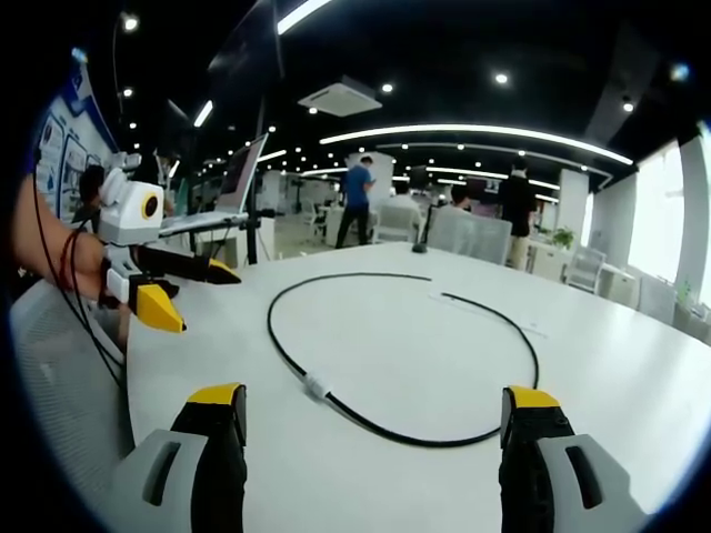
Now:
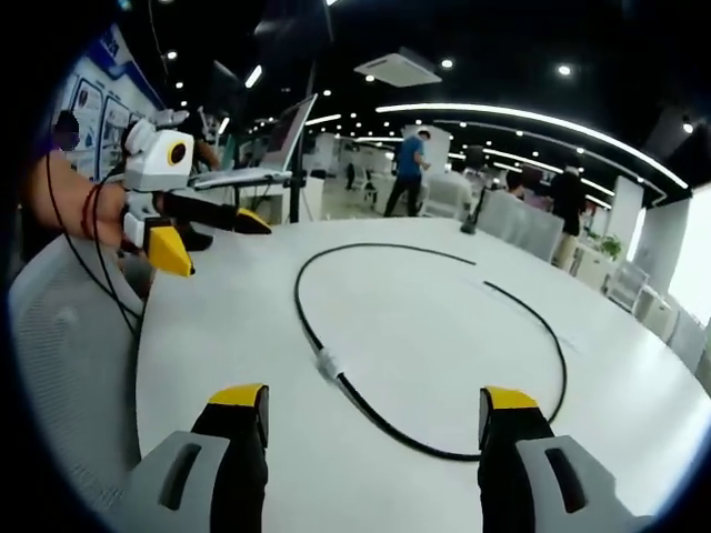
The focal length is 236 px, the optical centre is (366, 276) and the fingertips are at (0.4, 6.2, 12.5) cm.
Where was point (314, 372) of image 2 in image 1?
[301, 396]
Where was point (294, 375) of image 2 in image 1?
[284, 401]
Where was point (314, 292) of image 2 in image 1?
[288, 327]
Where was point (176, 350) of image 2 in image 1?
[161, 396]
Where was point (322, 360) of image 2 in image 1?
[308, 384]
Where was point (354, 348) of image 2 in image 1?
[335, 369]
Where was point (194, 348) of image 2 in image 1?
[182, 390]
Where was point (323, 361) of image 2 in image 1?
[309, 385]
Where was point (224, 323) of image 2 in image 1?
[207, 364]
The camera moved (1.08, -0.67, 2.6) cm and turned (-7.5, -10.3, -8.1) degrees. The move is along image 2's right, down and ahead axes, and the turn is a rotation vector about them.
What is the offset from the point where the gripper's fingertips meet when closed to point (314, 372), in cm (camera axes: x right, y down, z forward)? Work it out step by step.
In image 1: (301, 396)
Lens distortion: too large to triangulate
Depth ≈ 21.7 cm
Right of the camera ≈ -5.1 cm
Down from the camera ≈ 9.5 cm
From the fingertips = (right, down, depth) − fingertips = (-5.1, 9.5, 21.7) − (0.4, 6.2, 12.5) = (-5.5, 3.3, 9.2) cm
Would the fingertips close on that exact spot? no
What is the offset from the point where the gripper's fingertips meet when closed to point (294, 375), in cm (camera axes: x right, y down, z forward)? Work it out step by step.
In image 1: (284, 401)
Lens distortion: too large to triangulate
Depth ≈ 20.9 cm
Right of the camera ≈ -7.0 cm
Down from the camera ≈ 9.7 cm
From the fingertips = (right, down, depth) − fingertips = (-7.0, 9.7, 20.9) − (0.4, 6.2, 12.5) = (-7.4, 3.5, 8.4) cm
Would the fingertips close on that exact spot? no
